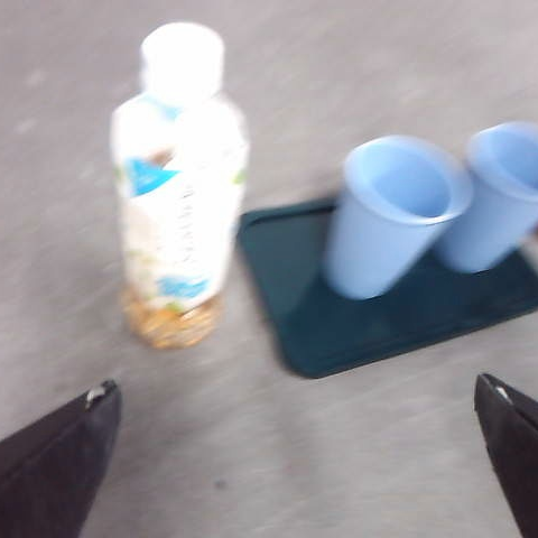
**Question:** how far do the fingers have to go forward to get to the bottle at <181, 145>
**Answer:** 129 millimetres

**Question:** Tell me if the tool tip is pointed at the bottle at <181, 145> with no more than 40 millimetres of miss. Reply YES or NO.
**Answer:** NO

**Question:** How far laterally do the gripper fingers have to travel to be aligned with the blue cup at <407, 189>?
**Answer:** right by 85 millimetres

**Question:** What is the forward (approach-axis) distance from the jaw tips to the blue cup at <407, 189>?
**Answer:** 297 millimetres

